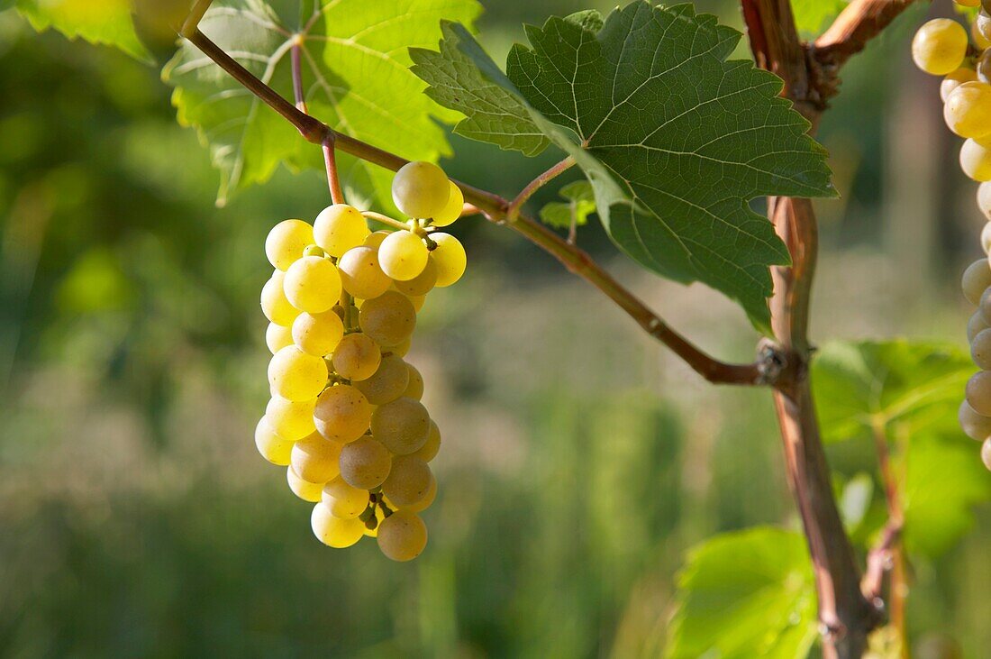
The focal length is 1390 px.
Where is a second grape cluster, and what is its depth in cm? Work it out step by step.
Location: (359, 361)
Edge pixels: (344, 546), (397, 171)
Span in pixels = √((397 − 344)² + (546 − 171)²) = 379 px
Real span ≈ 9.8 cm
Depth = focal length × real span / span in pixels = 1390 × 9.8 / 379 = 35.9 cm
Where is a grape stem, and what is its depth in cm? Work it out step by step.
Location: (522, 227)
Edge pixels: (189, 39), (789, 380)
Span in pixels = √((789 − 189)² + (380 − 39)²) = 690 px
Real span ≈ 19.8 cm
Depth = focal length × real span / span in pixels = 1390 × 19.8 / 690 = 39.9 cm
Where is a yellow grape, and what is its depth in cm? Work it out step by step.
Location: (402, 425)
Edge pixels: (372, 420), (429, 430)
Span in pixels = √((429 − 372)² + (430 − 420)²) = 58 px
Real span ≈ 1.5 cm
Depth = focal length × real span / span in pixels = 1390 × 1.5 / 58 = 35.9 cm
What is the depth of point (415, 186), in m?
0.340
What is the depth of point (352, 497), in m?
0.361
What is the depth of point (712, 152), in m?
0.364
